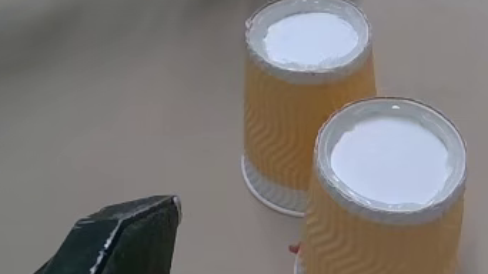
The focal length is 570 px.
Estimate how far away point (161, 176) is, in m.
0.295
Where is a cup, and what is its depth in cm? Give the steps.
Location: (377, 261)
Edges: (305, 215), (460, 230)
Size in pixels = √((460 - 305)² + (230 - 215)²) = 156 px
Physical size ≈ 5.7 cm
Depth = focal length · physical size / size in pixels = 570 · 5.7 / 156 = 20.8 cm
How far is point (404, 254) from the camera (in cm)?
19.6
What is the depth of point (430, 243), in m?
0.196
